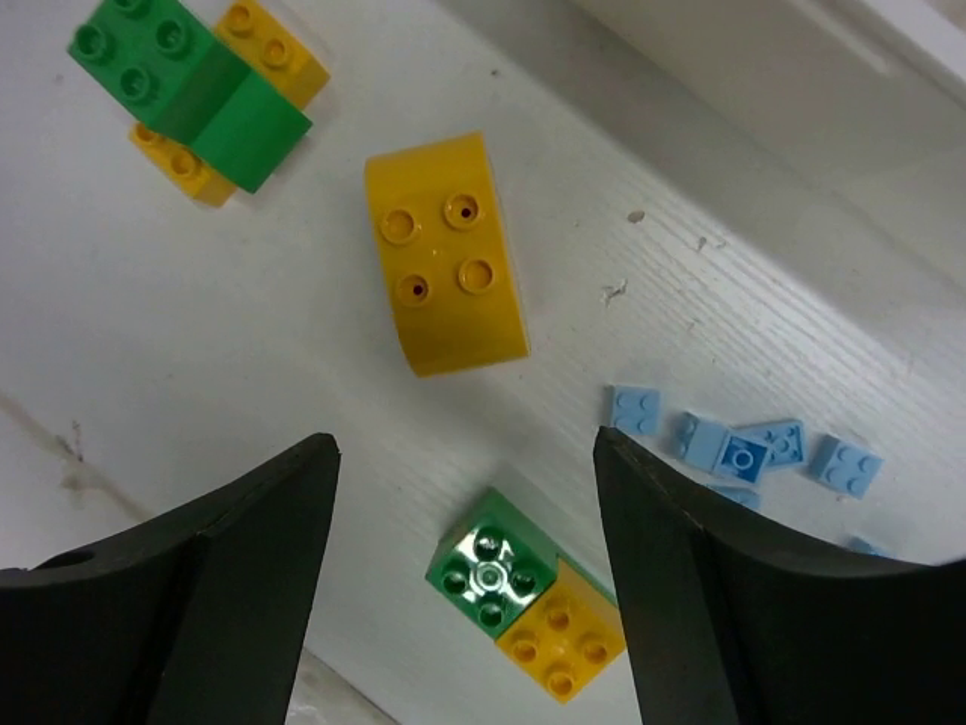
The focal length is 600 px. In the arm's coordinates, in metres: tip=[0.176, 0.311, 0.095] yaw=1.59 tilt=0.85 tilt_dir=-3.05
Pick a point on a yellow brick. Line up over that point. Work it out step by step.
Yellow brick: at (186, 169)
Spot straight below the gripper: (488, 414)
Error right in the picture ~ -0.099 m
Error up in the picture ~ 0.086 m
Picture right, in the arm's axes = (cos(yaw), sin(yaw)) = (cos(1.59), sin(1.59)) = (-0.019, 1.000)
Picture up, in the arm's axes = (-sin(yaw), cos(yaw)) = (-1.000, -0.019)
Move = error right * picture right + error up * picture up = -0.099 * (-0.019, 1.000) + 0.086 * (-1.000, -0.019) = (-0.084, -0.101) m
New position = tip + move = (0.176, 0.311) + (-0.084, -0.101) = (0.092, 0.210) m
Length of the move = sqrt((-0.084)**2 + (-0.101)**2) = 0.131 m
Lined up to begin with (within 0.02 m)? 0.131 >= 0.02, so no
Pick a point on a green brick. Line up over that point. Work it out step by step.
Green brick: at (494, 562)
Spot straight below the gripper: (488, 414)
Error right in the picture ~ 0.004 m
Error up in the picture ~ -0.045 m
Picture right, in the arm's axes = (cos(yaw), sin(yaw)) = (cos(1.59), sin(1.59)) = (-0.019, 1.000)
Picture up, in the arm's axes = (-sin(yaw), cos(yaw)) = (-1.000, -0.019)
Move = error right * picture right + error up * picture up = 0.004 * (-0.019, 1.000) + (-0.045) * (-1.000, -0.019) = (0.045, 0.005) m
New position = tip + move = (0.176, 0.311) + (0.045, 0.005) = (0.221, 0.316) m
Length of the move = sqrt(0.045**2 + 0.005**2) = 0.045 m
Lined up to begin with (within 0.02 m)? 0.045 >= 0.02, so no
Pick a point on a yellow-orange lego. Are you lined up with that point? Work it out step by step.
Yellow-orange lego: at (433, 207)
Spot straight below the gripper: (488, 414)
Error right in the picture ~ -0.007 m
Error up in the picture ~ 0.058 m
Picture right, in the arm's axes = (cos(yaw), sin(yaw)) = (cos(1.59), sin(1.59)) = (-0.019, 1.000)
Picture up, in the arm's axes = (-sin(yaw), cos(yaw)) = (-1.000, -0.019)
Move = error right * picture right + error up * picture up = -0.007 * (-0.019, 1.000) + 0.058 * (-1.000, -0.019) = (-0.058, -0.008) m
New position = tip + move = (0.176, 0.311) + (-0.058, -0.008) = (0.118, 0.303) m
Length of the move = sqrt((-0.058)**2 + (-0.008)**2) = 0.059 m
Lined up (within 0.02 m)? 0.059 >= 0.02, so no
